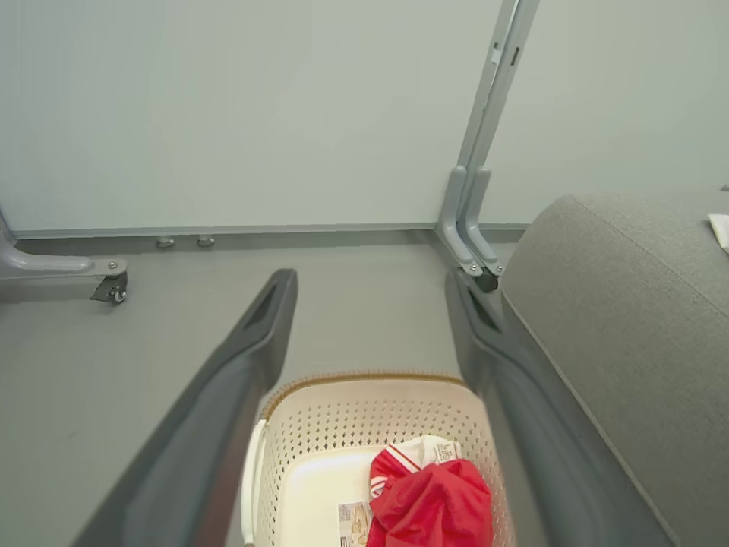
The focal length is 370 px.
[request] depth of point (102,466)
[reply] 48.8 centimetres
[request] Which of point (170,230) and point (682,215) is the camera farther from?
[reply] point (170,230)
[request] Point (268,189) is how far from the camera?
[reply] 79.9 centimetres
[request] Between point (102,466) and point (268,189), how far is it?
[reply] 56.1 centimetres
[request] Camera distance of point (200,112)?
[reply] 66.8 centimetres
